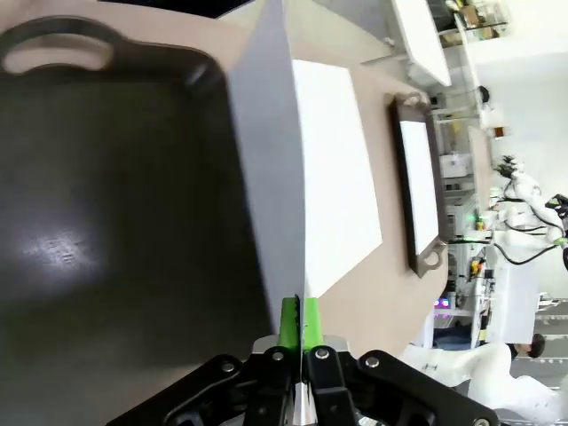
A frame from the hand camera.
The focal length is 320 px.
Prompt: What is the depth value of the surface at <116, 148>? Answer in centimeters.
Response: 21.5

Prompt: Tell me how far into the scene the surface at <137, 379> sits, measured from the camera. Answer in centimeters.
Response: 21.5

Prompt: From this vantage point, how far off is the surface at <490, 371>? Answer in centimeters.
Response: 64.9

Prompt: If I'm looking through this camera, how far away is the surface at <524, 138>? Answer in centimeters.
Response: 375.1

Prompt: What's the spatial distance between the surface at <78, 368> and the surface at <137, 379>? Answer in centimeters.
Response: 5.1

Prompt: What distance is there between the surface at <25, 303> and the surface at <520, 186>? Answer in centimeters.
Response: 255.3

